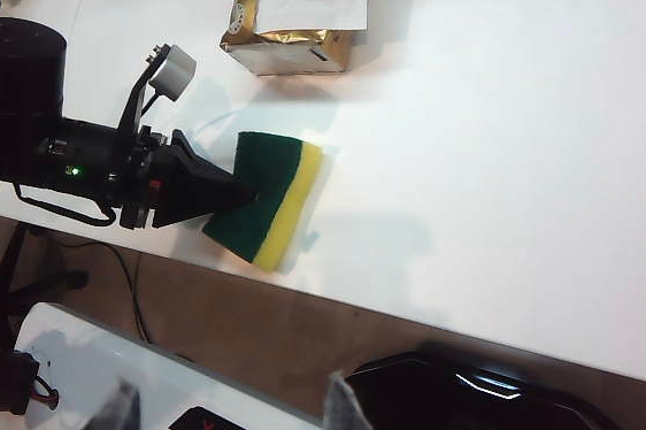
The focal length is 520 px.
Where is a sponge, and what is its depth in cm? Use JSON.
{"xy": [269, 200], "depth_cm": 40.5}
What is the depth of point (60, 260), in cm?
201.0
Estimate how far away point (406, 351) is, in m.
1.118
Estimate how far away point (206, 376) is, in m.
0.442
